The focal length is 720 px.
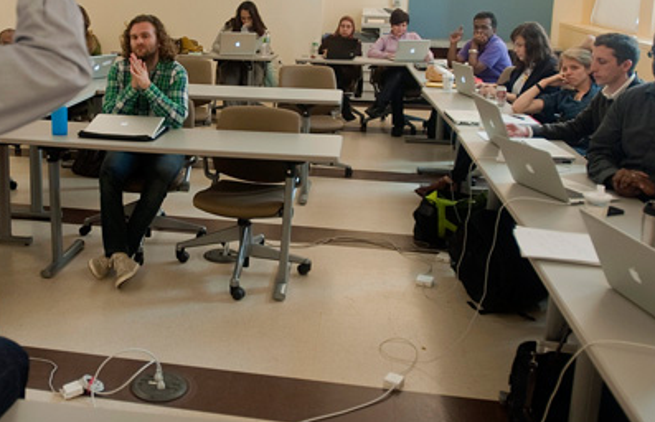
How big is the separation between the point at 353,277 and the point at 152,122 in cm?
135

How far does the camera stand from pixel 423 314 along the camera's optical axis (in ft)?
11.8

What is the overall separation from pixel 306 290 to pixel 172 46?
159 centimetres

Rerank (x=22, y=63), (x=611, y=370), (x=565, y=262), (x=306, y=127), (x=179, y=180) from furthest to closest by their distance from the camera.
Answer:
(x=306, y=127) > (x=179, y=180) > (x=565, y=262) > (x=611, y=370) > (x=22, y=63)

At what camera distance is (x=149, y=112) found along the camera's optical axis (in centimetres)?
408

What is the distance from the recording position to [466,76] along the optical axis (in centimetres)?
555

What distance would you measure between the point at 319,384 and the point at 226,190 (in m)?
1.39

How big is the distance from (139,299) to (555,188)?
1.94 metres

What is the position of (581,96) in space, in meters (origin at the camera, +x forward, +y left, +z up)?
(4.60, -1.49, 0.70)

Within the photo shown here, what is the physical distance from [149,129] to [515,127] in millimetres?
1915

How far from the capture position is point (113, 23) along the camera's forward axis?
31.9 feet

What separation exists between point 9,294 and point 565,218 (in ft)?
8.31

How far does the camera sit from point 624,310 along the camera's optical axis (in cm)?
196

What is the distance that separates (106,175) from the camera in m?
3.69

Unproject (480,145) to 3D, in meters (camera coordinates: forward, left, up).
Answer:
(3.95, -0.78, 0.35)

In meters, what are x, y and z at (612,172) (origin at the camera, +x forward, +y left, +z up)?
(3.23, -1.15, 0.17)

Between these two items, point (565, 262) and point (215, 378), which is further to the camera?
point (215, 378)

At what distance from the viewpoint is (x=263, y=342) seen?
10.5 feet

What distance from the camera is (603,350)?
1740 millimetres

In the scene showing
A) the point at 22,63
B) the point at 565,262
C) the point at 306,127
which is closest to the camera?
the point at 22,63

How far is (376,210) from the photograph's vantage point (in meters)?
5.15

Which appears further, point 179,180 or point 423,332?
point 179,180

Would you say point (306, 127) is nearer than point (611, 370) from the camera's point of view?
No
